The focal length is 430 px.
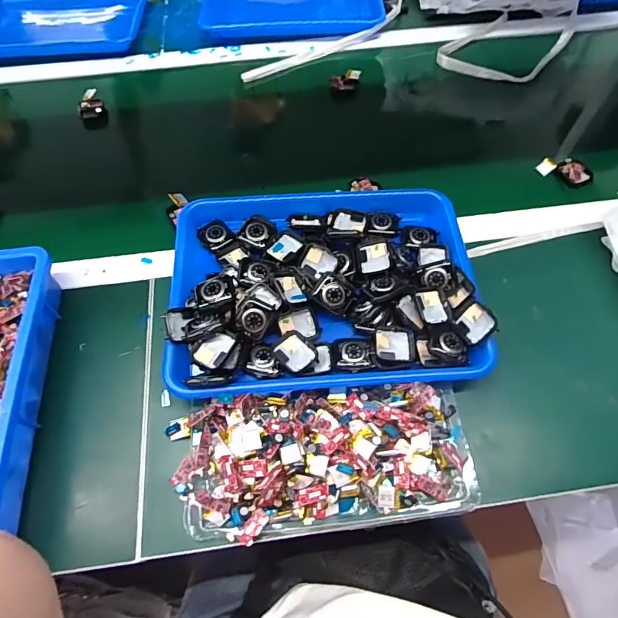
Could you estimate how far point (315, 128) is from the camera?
1359 millimetres

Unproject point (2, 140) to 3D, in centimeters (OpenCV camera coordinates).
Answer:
(-94.6, -52.0, 131.7)

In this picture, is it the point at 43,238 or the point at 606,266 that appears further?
the point at 43,238

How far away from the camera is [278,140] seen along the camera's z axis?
1.364 meters

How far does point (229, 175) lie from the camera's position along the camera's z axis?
1.374m

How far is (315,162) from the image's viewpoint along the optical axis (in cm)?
143.2

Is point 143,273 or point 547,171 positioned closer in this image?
point 143,273

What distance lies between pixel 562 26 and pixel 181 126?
95.2 cm

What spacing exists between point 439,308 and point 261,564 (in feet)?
1.200

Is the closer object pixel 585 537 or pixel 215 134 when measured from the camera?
pixel 585 537

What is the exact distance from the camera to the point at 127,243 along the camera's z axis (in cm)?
174.0

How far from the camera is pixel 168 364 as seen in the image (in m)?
0.418

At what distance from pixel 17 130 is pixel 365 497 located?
1.561m

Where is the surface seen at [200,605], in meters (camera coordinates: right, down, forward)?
(-0.131, 0.358, 0.514)

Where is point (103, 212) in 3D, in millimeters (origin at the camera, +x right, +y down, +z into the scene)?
(-794, -372, 1645)

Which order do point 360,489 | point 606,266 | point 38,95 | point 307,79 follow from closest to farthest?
point 360,489, point 606,266, point 307,79, point 38,95

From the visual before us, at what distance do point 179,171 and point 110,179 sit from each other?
518 millimetres

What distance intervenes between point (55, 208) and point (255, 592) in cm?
146.1

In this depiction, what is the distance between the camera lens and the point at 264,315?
1.411 feet

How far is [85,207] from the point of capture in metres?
1.588

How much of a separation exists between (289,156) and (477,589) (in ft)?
4.159

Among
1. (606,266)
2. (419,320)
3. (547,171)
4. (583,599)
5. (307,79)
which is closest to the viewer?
(419,320)

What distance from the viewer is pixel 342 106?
4.440 ft
